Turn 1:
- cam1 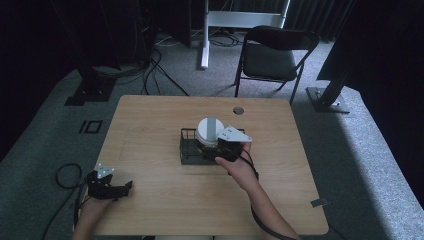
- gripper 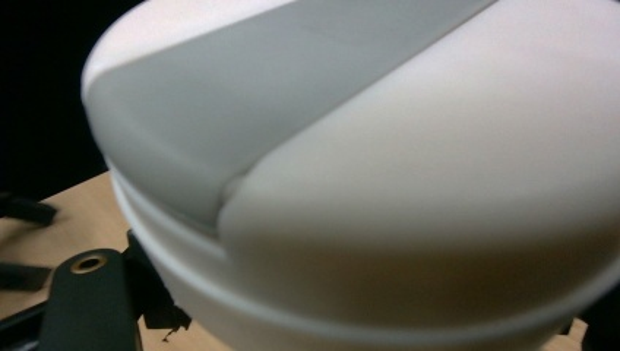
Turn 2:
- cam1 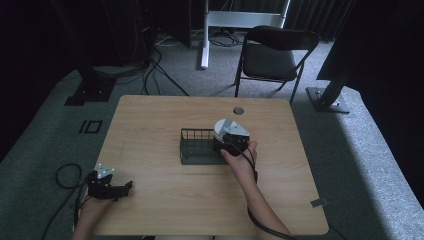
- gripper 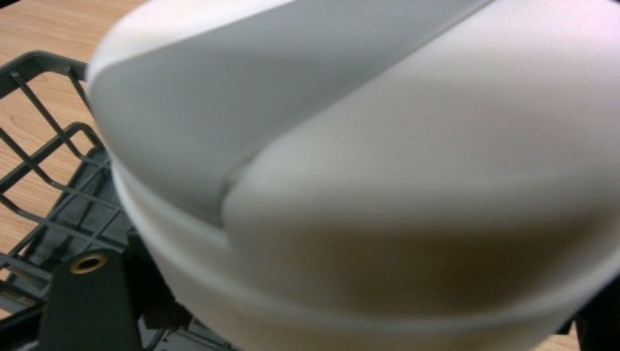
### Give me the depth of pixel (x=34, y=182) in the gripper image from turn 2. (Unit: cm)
about 21.7 cm

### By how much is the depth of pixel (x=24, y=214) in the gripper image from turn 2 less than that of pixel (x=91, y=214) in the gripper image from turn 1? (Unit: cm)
21.4 cm

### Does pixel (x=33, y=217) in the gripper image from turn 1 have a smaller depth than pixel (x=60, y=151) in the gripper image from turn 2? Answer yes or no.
no

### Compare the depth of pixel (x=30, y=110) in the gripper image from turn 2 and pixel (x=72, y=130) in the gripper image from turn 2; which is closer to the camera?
pixel (x=72, y=130) in the gripper image from turn 2

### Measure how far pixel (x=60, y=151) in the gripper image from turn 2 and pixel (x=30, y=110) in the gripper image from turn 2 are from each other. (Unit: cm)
about 6.8 cm

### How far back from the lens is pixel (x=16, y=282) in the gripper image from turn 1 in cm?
about 25.9 cm

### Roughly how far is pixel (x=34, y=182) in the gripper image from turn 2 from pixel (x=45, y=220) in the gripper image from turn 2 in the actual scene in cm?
about 7.5 cm

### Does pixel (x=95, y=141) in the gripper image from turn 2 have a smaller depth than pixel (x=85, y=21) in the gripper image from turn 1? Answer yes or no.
yes

